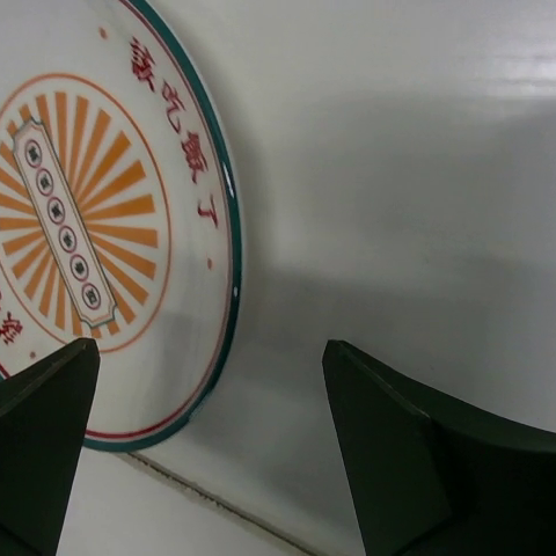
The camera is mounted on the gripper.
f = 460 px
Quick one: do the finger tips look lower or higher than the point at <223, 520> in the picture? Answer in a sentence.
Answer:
In the picture, the finger tips appear higher than the point at <223, 520>.
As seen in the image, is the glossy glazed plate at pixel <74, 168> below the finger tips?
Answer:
No.
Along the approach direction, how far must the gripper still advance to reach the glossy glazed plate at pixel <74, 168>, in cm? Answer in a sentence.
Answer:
For the fingertips to be even with the glossy glazed plate at pixel <74, 168>, the arm must advance 8.7 centimeters.
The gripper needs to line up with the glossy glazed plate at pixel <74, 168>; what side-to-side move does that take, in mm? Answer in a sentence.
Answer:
The left/right displacement of the glossy glazed plate at pixel <74, 168> relative to the tool tip is 58 millimeters left.
